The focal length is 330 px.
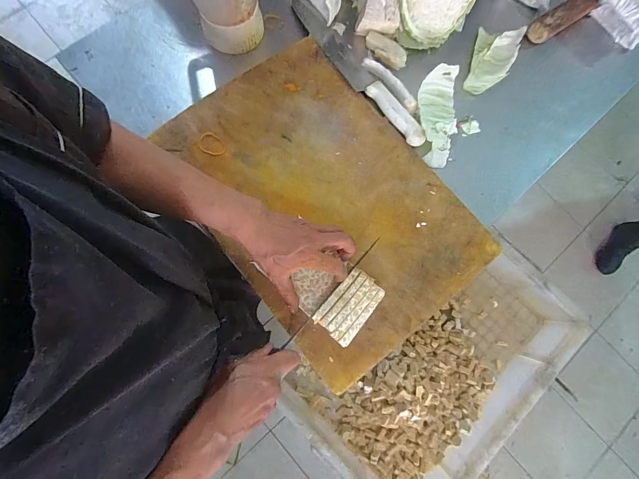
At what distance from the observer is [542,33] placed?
1.946ft

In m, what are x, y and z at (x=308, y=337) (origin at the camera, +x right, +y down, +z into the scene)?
(-0.015, 0.138, 0.470)

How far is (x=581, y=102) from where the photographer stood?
1.961 ft

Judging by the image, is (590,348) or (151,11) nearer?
(151,11)

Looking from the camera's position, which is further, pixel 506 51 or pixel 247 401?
pixel 506 51

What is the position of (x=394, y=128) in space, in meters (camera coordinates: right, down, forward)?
(0.123, -0.182, 0.547)

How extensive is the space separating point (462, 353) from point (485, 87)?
0.615m

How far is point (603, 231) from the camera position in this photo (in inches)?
55.56

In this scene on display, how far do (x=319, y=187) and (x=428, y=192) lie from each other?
0.171 meters

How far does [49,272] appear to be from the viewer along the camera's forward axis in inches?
5.95

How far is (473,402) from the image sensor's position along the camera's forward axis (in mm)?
815

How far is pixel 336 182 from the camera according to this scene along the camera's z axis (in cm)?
51.6

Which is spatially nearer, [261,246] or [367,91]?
[261,246]

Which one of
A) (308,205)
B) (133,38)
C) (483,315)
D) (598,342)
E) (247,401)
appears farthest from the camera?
(598,342)

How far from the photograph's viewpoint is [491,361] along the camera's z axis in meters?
0.860

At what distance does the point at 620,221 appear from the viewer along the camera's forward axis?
1403mm

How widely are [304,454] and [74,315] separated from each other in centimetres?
125.2

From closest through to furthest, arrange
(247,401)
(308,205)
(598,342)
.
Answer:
(247,401), (308,205), (598,342)

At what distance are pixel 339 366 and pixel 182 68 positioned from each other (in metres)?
0.544

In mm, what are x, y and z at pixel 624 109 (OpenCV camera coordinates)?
(1330, -569, 1459)

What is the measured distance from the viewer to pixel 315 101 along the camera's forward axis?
0.544 metres

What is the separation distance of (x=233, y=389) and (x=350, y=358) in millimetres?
167

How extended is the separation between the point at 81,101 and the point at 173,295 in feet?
0.717
